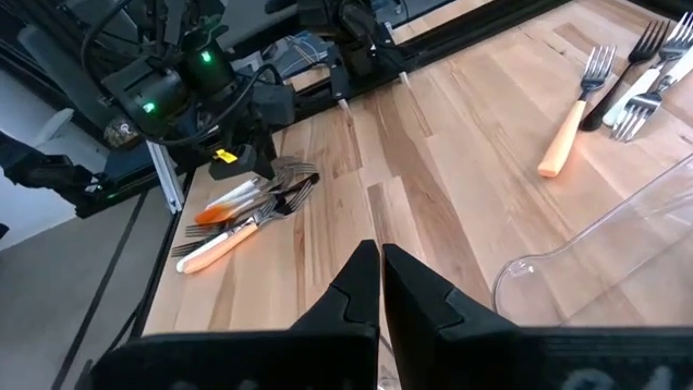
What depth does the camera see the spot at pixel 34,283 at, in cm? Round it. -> 241 cm.
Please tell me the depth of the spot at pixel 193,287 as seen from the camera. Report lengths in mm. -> 453 mm.
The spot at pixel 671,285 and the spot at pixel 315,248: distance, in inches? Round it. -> 12 in.
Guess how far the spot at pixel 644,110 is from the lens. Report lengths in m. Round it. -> 0.33 m.
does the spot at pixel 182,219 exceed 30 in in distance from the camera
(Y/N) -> N.
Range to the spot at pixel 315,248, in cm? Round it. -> 41 cm.
